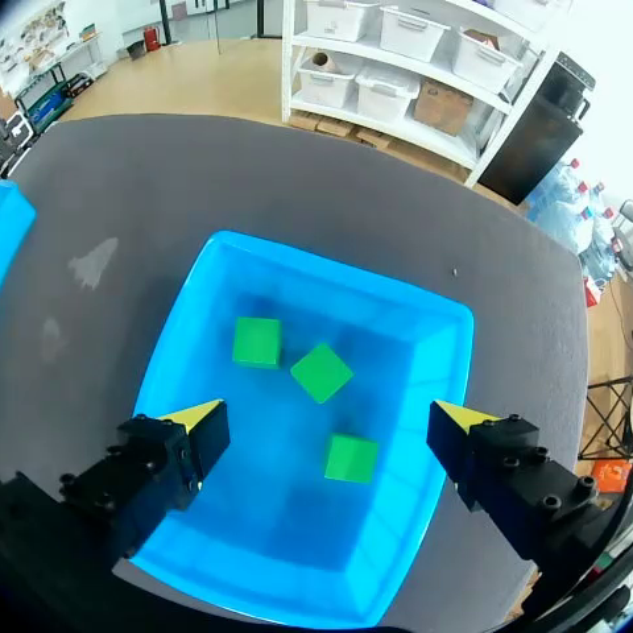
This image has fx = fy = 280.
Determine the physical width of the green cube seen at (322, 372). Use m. 0.029 m
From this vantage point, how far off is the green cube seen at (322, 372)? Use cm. 16.8 cm
